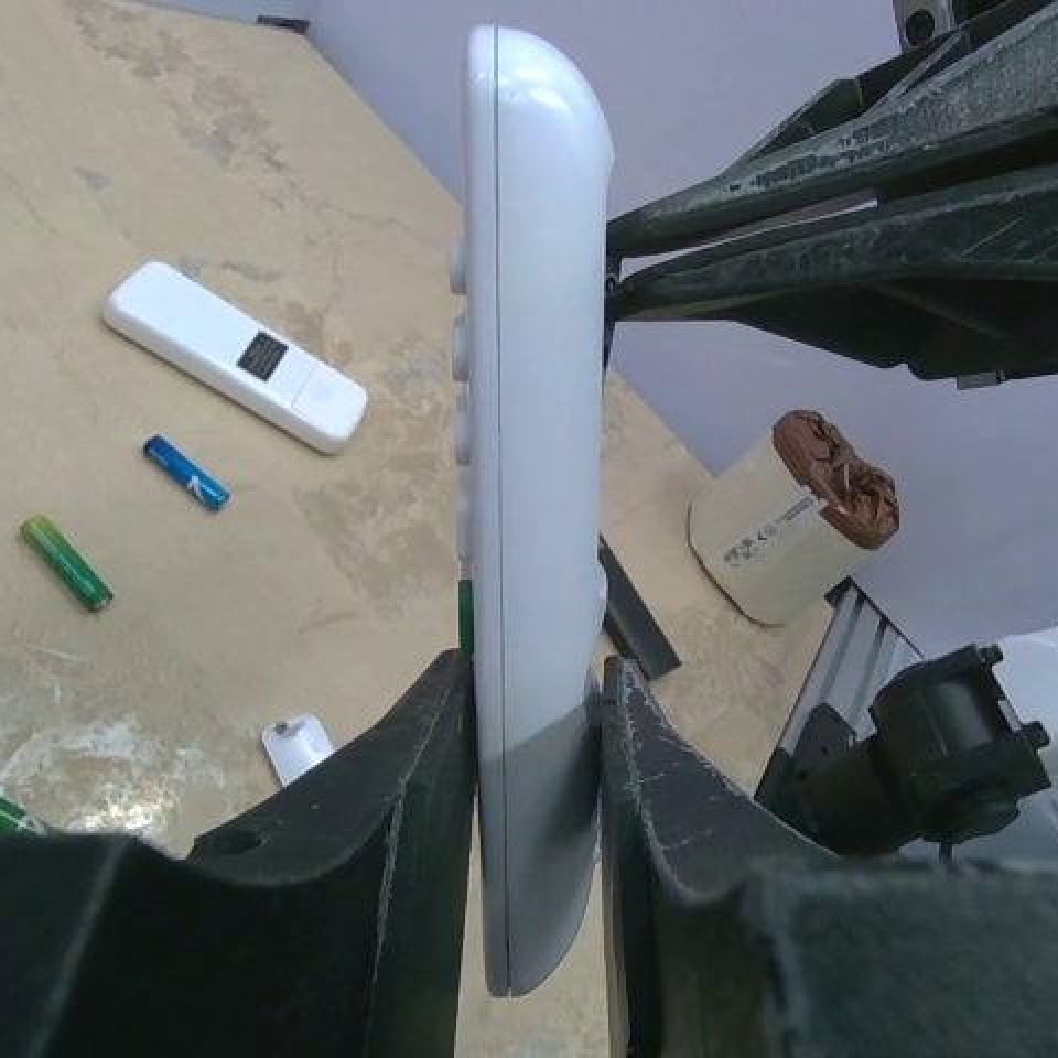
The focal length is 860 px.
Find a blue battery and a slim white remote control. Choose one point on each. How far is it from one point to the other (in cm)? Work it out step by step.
Blue battery: at (184, 472), depth ≈ 39.0 cm
Slim white remote control: at (164, 309), depth ≈ 42.8 cm
Offset across the image ≈ 8.9 cm
Depth offset = 42.8 − 39.0 = 3.8 cm
Total distance = √(offset across the image² + depth offset²) = √(8.9² + 3.8²) = 9.7 cm
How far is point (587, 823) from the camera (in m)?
0.130
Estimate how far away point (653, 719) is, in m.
0.112
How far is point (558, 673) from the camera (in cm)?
11.9
